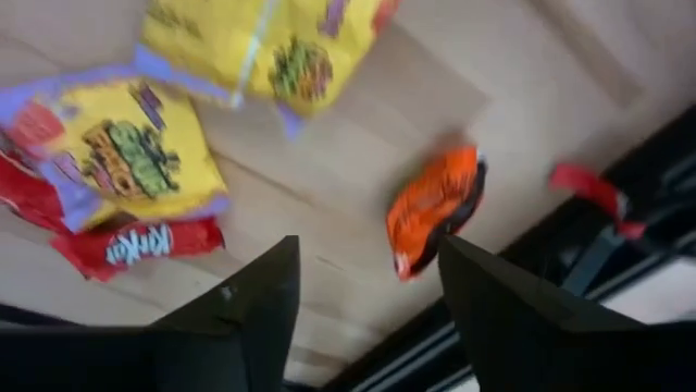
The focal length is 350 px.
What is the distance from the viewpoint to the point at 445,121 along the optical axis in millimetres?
167

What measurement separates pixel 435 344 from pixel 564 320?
214mm

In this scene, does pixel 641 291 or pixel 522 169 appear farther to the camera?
pixel 641 291

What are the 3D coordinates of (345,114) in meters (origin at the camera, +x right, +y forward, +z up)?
(-0.001, 0.162, 0.036)

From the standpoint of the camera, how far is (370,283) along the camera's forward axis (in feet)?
0.779

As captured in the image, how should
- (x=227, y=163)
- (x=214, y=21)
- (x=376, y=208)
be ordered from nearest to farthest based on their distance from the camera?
1. (x=214, y=21)
2. (x=227, y=163)
3. (x=376, y=208)

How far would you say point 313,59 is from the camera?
132 millimetres

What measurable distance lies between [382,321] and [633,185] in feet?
0.583

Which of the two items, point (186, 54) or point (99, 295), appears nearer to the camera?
point (186, 54)

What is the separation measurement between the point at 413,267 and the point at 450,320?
7.6 cm

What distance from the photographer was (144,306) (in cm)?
24.3

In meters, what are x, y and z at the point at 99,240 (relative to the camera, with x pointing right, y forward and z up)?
(-0.126, 0.179, -0.024)

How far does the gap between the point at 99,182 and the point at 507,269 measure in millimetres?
174

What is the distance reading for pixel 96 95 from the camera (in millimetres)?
145

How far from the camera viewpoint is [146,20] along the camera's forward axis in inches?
5.02

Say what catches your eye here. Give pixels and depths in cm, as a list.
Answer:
- orange packet (434, 212): 17.8 cm

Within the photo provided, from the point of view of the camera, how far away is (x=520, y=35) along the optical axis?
0.473 ft

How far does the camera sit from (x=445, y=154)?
6.91 inches
